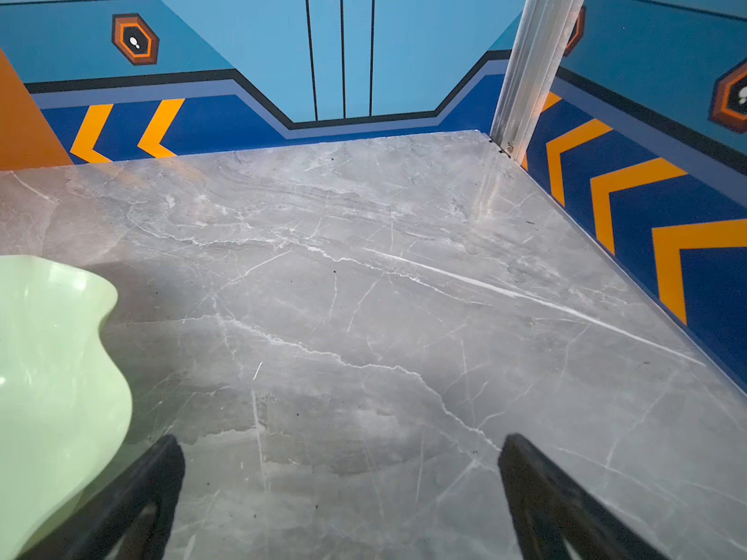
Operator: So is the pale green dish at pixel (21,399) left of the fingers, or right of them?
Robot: That's left.
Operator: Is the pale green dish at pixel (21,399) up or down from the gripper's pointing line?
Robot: Go down.
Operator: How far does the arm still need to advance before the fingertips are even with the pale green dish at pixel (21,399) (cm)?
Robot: Approximately 7.2 cm.
